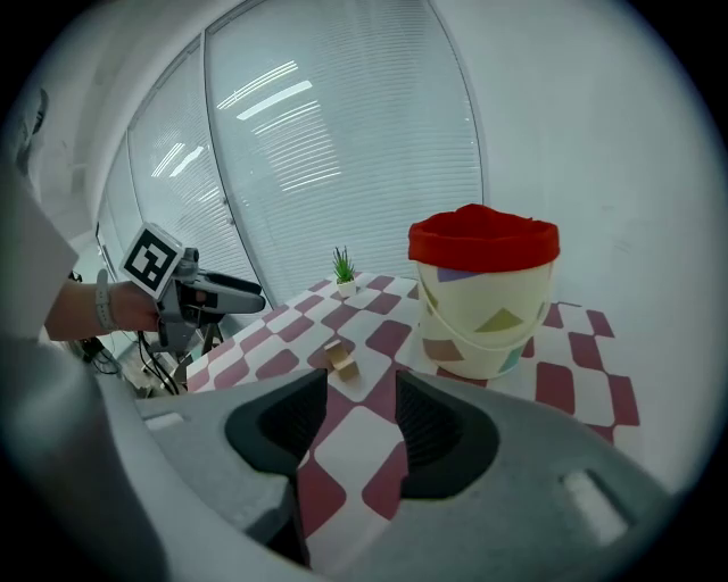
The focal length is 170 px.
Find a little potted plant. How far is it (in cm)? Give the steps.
Pixel: (342, 264)
Endpoints: (340, 251), (349, 295)
Size in the image = sqrt((349 - 340)^2 + (295 - 251)^2) = 45 px
Real size: about 12.5 cm
Distance from the camera = focal length * real size / size in the image = 170 * 12.5 / 45 = 47.2 cm
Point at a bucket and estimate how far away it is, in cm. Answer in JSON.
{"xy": [484, 262], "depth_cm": 13.0}
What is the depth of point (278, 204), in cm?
66.0
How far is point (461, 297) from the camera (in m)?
0.16
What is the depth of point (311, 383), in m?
0.09
